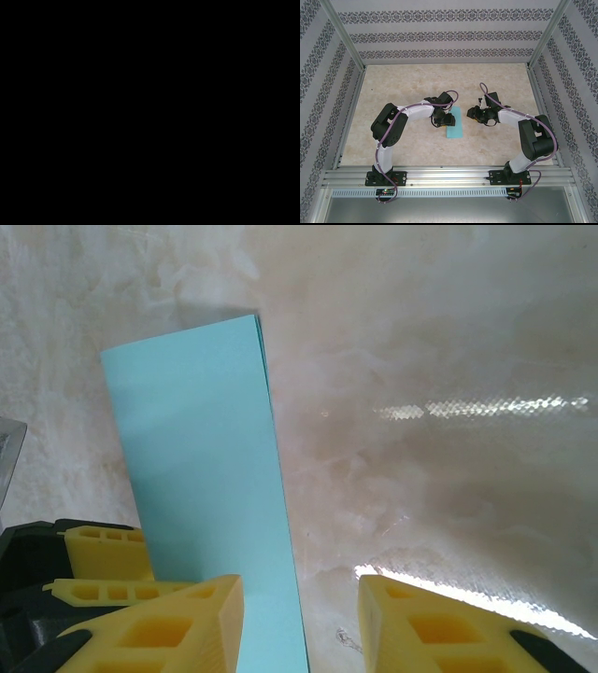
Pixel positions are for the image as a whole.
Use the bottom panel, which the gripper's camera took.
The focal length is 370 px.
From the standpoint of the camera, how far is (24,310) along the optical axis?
32.0 centimetres

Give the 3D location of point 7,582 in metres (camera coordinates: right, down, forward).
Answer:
(-0.119, 0.052, 0.148)

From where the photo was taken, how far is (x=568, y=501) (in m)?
0.087

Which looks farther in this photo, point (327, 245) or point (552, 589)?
point (327, 245)

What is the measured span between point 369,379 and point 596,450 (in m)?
0.061

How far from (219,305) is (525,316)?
0.379 feet

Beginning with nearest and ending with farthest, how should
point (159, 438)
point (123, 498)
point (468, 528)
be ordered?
point (468, 528)
point (159, 438)
point (123, 498)

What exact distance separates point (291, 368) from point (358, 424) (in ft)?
0.113

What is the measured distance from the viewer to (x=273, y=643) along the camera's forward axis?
170 millimetres

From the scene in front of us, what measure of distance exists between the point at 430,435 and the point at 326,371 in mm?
41

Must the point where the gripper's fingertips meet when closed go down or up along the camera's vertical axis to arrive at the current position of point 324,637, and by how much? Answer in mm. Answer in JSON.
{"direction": "down", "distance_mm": 40}

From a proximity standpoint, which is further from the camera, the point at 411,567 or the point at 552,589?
the point at 411,567

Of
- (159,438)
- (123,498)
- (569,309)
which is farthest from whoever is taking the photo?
(123,498)

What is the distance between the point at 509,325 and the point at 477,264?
1.8cm

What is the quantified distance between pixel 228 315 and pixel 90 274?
0.136 meters

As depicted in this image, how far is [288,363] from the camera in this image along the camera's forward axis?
0.448 feet

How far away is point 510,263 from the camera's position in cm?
8.7

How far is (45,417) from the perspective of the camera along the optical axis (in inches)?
13.22

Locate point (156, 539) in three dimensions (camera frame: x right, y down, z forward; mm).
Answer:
(-67, 40, 171)

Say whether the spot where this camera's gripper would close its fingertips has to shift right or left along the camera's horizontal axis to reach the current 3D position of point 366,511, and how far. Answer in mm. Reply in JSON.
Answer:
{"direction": "right", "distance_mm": 22}

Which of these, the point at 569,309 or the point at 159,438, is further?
the point at 159,438

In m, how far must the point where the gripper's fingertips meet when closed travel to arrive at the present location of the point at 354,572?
0.045

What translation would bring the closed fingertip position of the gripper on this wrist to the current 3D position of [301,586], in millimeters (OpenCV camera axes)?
(0, 20, 59)

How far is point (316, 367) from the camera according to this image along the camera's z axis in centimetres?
12.9

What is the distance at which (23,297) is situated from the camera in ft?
1.036

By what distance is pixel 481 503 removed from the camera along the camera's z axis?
10.0 cm

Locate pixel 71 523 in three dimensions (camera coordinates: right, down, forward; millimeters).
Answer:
(-122, 38, 195)
